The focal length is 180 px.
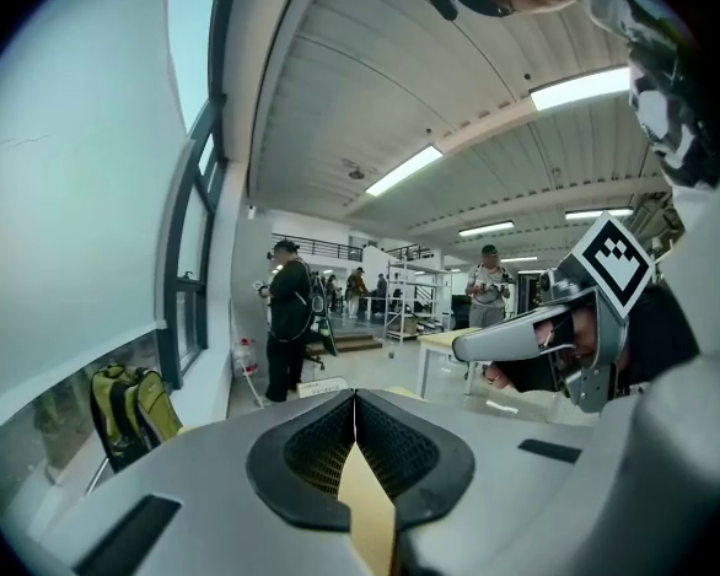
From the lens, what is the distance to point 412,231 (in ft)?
14.823

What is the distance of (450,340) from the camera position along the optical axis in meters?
1.144

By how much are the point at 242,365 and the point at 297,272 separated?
3.373 ft

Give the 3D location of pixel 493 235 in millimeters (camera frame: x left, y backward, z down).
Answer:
(-3420, -4175, -1397)

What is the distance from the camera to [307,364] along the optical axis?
2.417 meters

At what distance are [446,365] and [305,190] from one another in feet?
12.308

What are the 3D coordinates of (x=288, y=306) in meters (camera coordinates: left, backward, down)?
(0.594, -1.468, 0.149)

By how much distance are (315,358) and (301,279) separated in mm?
1512

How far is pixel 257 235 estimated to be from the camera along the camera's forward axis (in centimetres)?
189.9

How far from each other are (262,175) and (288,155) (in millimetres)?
678

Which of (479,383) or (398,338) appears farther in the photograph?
(398,338)

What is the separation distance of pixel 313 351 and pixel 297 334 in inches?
52.16

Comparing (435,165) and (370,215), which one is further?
(370,215)

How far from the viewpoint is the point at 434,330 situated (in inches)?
180.68

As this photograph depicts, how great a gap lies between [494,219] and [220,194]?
4646 millimetres

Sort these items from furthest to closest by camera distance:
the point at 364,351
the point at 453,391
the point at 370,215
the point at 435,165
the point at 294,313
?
the point at 370,215, the point at 364,351, the point at 435,165, the point at 453,391, the point at 294,313

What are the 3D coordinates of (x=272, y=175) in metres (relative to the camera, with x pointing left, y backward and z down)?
(1.356, -2.529, -1.797)

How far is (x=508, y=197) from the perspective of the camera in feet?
8.572

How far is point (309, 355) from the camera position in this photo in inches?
96.28

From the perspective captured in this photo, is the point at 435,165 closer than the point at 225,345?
No

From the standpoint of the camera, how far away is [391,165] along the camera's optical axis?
7.675 feet

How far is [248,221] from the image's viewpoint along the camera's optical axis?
185.1cm

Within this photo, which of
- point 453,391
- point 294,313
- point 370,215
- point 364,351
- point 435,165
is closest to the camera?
point 294,313
